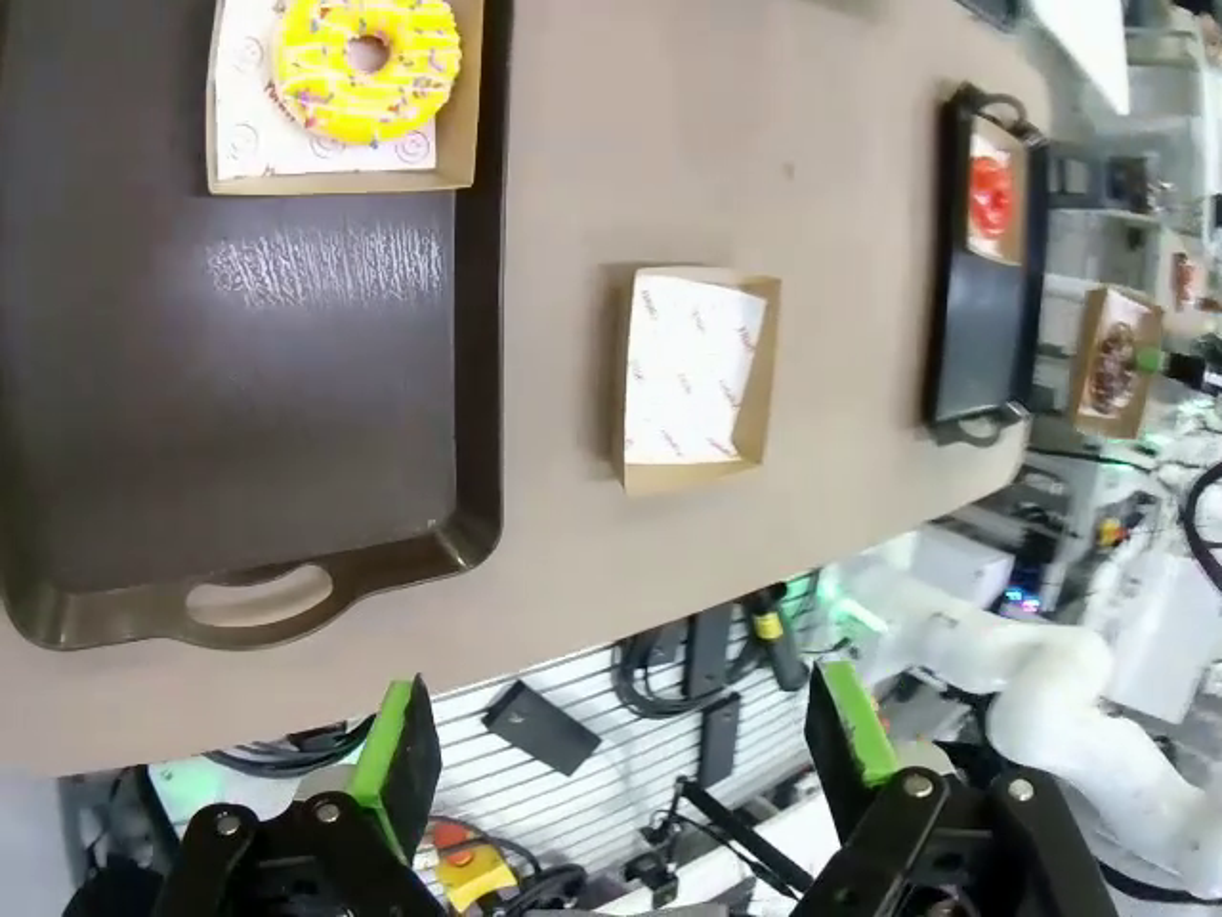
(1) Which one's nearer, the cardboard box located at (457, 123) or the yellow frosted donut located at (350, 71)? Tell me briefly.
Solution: The yellow frosted donut is nearer.
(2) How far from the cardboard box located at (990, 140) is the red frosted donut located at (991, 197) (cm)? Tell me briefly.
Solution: 7.9 centimeters or so.
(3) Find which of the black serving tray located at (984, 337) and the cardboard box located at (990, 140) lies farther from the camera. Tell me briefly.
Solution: The black serving tray is the more distant one.
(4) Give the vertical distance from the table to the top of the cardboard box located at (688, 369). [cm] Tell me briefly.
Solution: It reaches 2.8 centimeters.
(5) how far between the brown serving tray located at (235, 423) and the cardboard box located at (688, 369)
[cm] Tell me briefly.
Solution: It comes to 29.9 centimeters.
